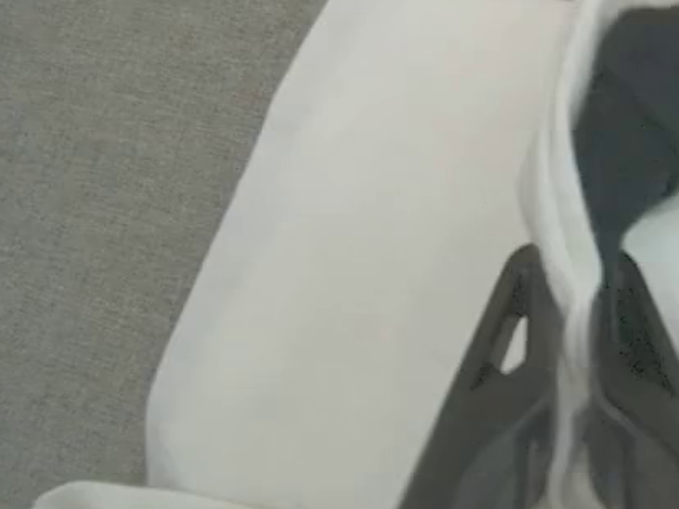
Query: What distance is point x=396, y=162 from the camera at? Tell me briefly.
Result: Maybe 208 mm.
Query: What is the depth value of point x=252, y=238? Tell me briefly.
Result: About 220 mm from the camera.
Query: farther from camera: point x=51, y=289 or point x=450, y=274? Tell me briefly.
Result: Point x=51, y=289 is the more distant one.
